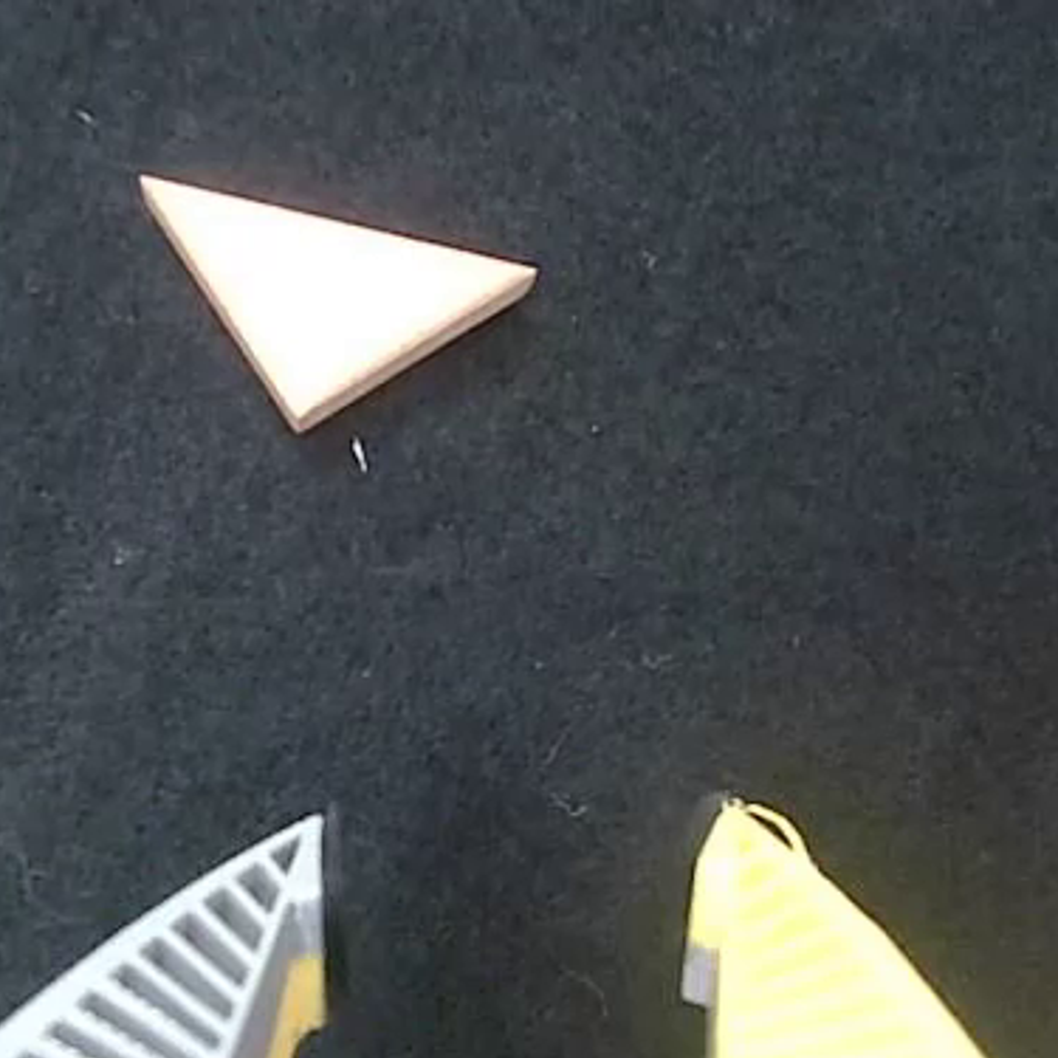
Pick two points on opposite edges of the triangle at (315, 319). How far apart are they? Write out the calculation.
Physical size ≈ 2.6 cm
Opposite edges: (291, 426), (339, 220)
Apparent size = √((339 − 291)² + (426 − 220)²) = 212 px
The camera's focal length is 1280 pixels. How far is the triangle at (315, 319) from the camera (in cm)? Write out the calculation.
Distance = focal length × physical size / apparent size = 1280 × 2.6 / 212 = 15.7 cm
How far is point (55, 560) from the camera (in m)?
0.159
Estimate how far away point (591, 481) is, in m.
0.163
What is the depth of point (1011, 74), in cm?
17.3
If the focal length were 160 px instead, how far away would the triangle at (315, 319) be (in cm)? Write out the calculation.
Distance = focal length × physical size / apparent size = 160 × 2.6 / 212 = 2.0 cm
